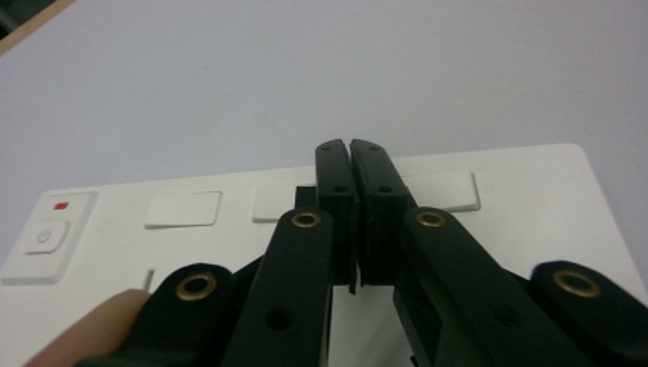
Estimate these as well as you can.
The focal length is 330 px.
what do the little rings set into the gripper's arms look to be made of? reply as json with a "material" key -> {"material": "brass-coloured metal"}
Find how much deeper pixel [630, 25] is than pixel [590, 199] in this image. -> 0.058 m
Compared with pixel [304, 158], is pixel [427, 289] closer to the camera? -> yes
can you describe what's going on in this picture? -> a black two-jaw gripper reaches in over a white board with rounded corners. the board has a few flat white rectangular pieces on it and a panel on the left with a power symbol and a small red mark. it's all resting on a plain pale surface, and what looks like a fingertip pokes in at the lower left.
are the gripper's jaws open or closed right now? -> closed, or very nearly
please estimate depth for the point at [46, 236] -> 0.131 m
